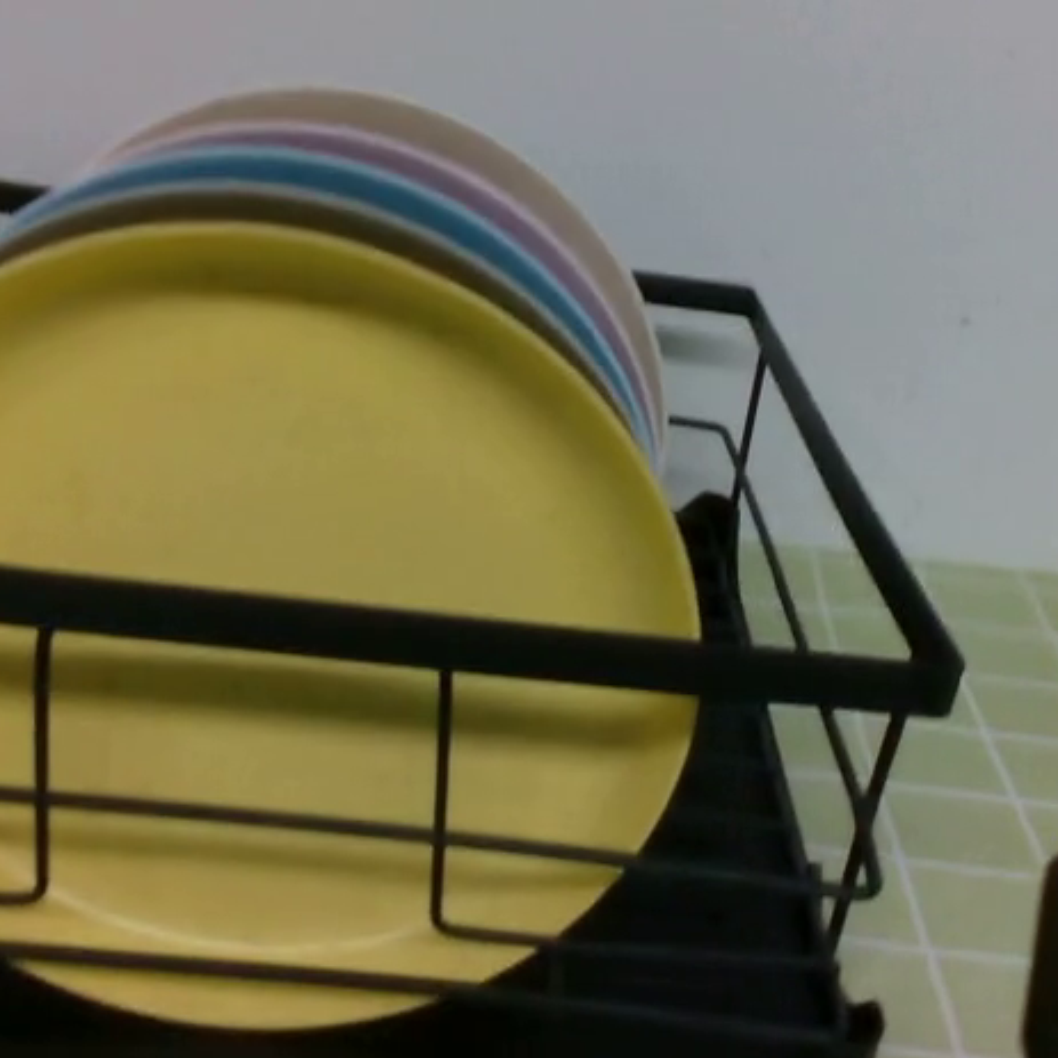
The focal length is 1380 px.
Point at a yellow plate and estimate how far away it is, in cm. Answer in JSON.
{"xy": [270, 410], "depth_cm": 30.1}
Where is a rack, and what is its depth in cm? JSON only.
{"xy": [709, 942], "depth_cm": 36.0}
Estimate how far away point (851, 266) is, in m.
0.552
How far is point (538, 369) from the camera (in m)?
0.296
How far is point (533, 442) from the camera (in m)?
0.308
